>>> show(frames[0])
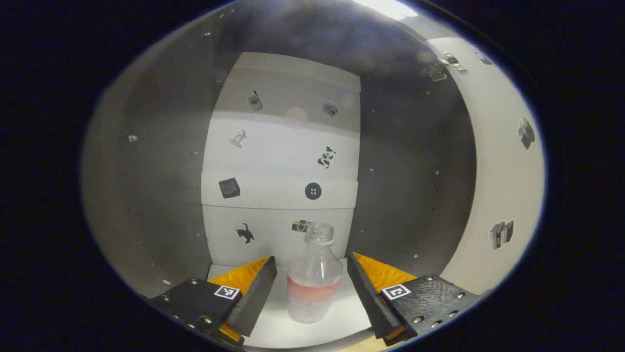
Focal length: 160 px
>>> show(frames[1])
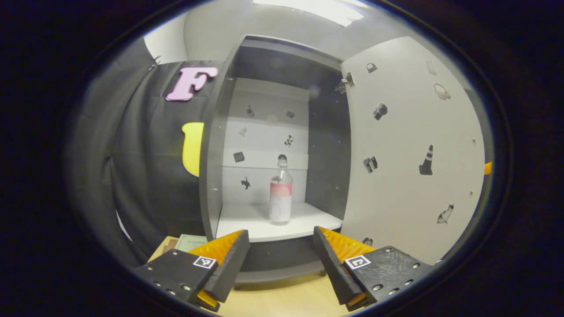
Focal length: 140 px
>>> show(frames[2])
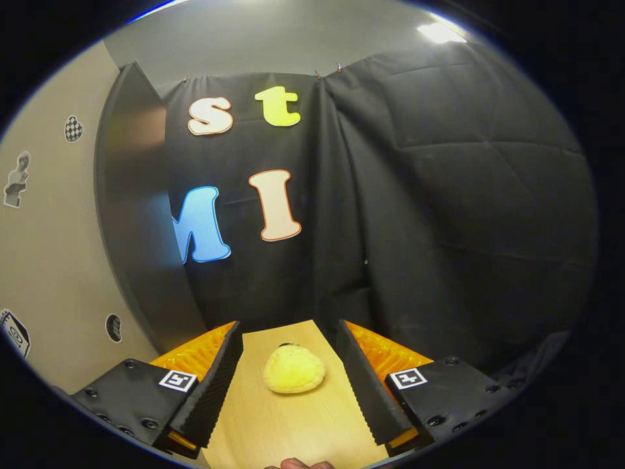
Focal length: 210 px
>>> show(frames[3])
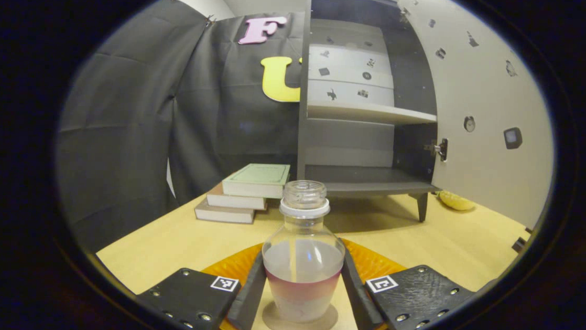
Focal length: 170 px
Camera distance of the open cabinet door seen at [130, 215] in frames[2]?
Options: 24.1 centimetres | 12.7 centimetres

24.1 centimetres

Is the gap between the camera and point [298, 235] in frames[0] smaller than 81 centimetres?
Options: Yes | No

Yes

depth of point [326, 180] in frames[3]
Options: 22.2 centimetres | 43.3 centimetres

43.3 centimetres

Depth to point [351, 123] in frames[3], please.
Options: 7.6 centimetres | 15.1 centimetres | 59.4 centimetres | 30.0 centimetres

59.4 centimetres

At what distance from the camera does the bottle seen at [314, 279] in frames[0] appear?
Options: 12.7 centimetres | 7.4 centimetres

12.7 centimetres

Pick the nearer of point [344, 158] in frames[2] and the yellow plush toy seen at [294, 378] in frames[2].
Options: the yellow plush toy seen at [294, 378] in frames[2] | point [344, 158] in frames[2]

the yellow plush toy seen at [294, 378] in frames[2]

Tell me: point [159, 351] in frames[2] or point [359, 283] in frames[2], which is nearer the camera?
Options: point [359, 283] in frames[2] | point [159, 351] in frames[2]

point [159, 351] in frames[2]

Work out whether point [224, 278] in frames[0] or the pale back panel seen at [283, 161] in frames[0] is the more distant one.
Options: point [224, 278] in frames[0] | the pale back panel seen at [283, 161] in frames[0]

the pale back panel seen at [283, 161] in frames[0]

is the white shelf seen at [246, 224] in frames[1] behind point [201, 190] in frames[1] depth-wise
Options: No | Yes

Yes

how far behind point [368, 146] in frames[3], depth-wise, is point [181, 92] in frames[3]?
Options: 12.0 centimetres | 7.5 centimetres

12.0 centimetres

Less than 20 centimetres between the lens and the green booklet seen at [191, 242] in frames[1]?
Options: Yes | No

No

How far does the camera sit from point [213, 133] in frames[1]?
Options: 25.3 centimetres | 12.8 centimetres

25.3 centimetres

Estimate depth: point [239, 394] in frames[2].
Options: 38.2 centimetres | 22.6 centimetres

38.2 centimetres

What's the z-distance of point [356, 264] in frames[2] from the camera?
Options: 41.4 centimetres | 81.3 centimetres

81.3 centimetres

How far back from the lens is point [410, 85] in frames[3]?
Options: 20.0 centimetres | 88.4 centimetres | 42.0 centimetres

42.0 centimetres

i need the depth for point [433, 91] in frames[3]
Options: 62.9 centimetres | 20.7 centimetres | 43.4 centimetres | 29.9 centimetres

29.9 centimetres

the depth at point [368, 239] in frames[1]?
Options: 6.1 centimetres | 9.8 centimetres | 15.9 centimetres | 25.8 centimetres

25.8 centimetres

